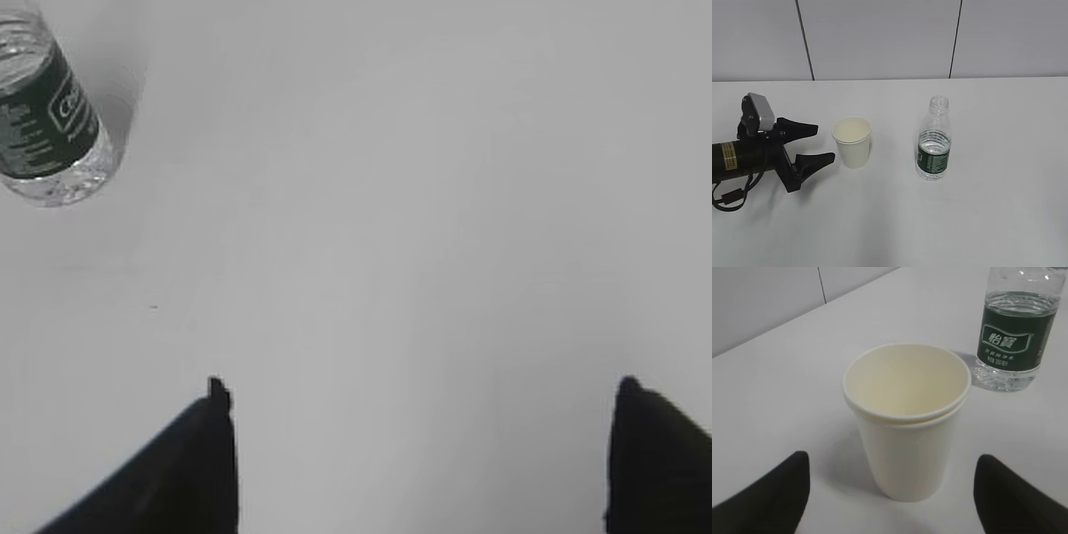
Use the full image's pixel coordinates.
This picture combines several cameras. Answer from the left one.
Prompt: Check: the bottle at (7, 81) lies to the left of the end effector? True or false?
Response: true

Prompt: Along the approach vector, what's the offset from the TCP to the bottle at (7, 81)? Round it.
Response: The bottle at (7, 81) is 30 cm ahead.

